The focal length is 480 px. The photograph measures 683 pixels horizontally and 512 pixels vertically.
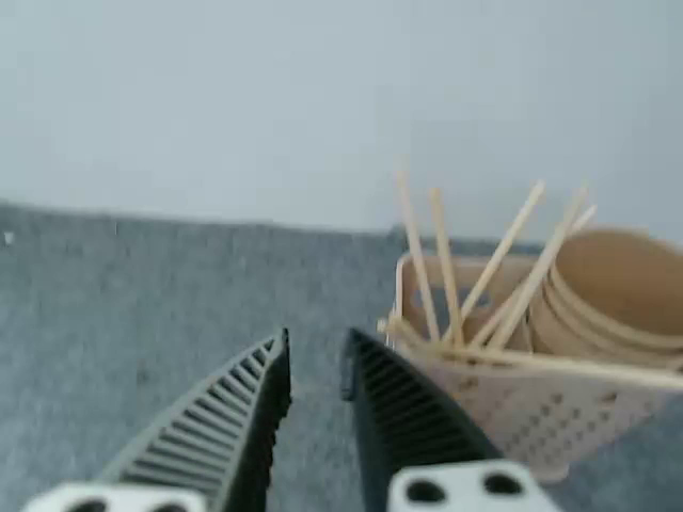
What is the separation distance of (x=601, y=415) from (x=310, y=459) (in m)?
0.194

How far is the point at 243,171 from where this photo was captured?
474 mm

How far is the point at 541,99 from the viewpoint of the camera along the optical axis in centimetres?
39.6

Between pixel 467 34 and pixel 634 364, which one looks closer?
pixel 634 364

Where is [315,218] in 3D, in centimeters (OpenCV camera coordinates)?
(-2.8, -4.3, 51.2)

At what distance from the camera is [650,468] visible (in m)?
0.347

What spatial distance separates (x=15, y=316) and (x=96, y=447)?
0.524ft

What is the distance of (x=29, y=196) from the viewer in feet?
1.717

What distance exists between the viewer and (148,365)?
398mm

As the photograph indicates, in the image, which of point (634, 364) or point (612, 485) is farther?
point (612, 485)

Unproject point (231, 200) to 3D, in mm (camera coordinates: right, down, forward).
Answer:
(-115, -61, 502)

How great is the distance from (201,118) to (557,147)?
1.048ft

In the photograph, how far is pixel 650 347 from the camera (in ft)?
0.719

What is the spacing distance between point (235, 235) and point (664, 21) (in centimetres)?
40.5

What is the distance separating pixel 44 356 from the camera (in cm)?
40.0

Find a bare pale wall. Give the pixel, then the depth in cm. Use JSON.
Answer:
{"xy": [319, 96], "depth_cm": 40.9}

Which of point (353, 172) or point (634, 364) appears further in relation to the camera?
point (353, 172)

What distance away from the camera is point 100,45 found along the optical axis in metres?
0.391
